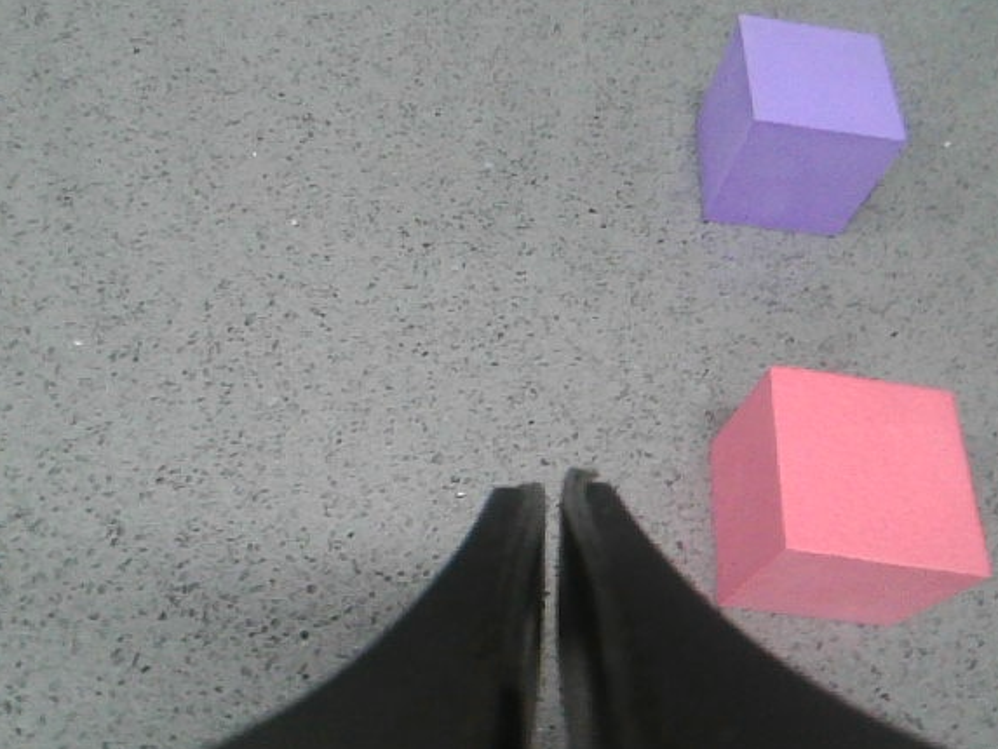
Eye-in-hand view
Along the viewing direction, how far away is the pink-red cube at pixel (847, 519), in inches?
9.4 in
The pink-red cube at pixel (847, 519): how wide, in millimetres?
80 mm
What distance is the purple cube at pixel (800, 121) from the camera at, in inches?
12.7 in
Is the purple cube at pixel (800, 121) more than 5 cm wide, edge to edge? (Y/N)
Y
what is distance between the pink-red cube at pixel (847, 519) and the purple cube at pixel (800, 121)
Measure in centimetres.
15.8 cm
